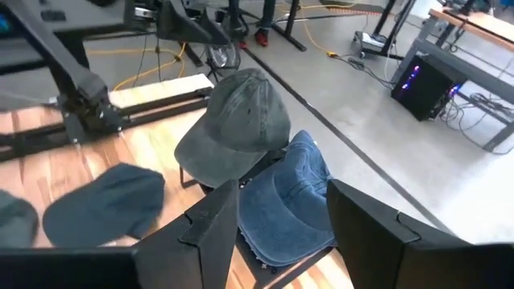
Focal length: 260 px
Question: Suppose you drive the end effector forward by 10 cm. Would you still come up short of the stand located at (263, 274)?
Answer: Yes

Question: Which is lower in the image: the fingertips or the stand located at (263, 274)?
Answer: The stand located at (263, 274)

